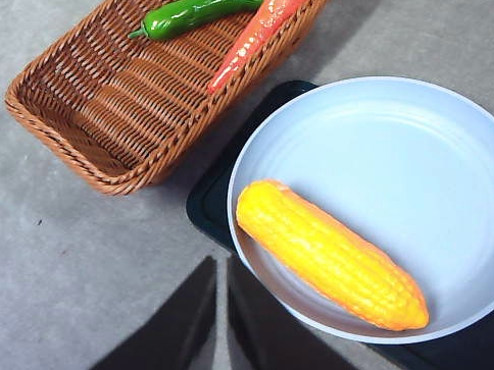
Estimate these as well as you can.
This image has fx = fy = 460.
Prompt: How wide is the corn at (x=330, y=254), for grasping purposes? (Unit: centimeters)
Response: 4.4 cm.

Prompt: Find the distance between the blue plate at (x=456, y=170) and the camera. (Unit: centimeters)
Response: 32.7 cm.

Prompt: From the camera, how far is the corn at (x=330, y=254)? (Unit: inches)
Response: 11.0 in.

